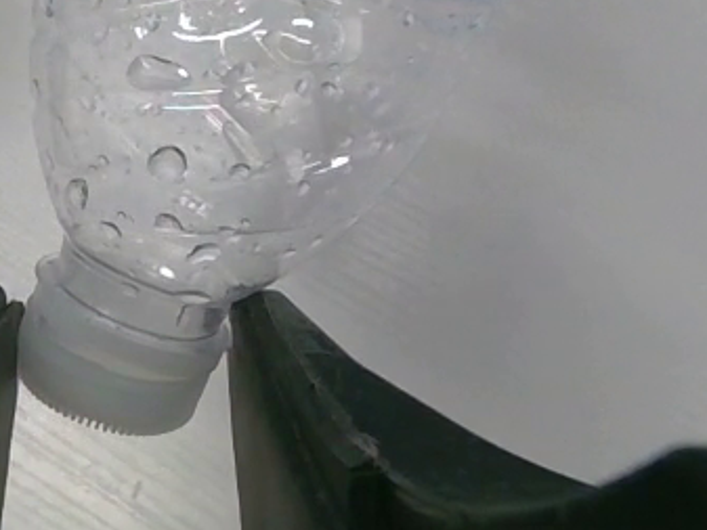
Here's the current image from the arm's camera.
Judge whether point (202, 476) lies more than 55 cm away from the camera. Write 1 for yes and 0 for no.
0
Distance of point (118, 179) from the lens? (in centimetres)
12.0 cm.
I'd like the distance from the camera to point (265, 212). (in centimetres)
12.5 cm.
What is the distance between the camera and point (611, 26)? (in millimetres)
309 mm.
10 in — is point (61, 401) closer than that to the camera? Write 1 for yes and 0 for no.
1
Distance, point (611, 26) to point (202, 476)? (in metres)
0.194 m.
